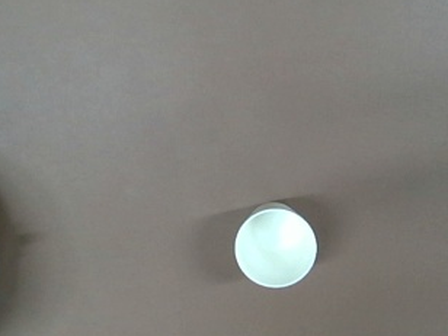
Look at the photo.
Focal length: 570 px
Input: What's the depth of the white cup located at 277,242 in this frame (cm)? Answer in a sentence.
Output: The white cup located at 277,242 lies at roughly 56.4 cm from the camera.
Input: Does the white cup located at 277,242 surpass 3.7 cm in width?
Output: Yes
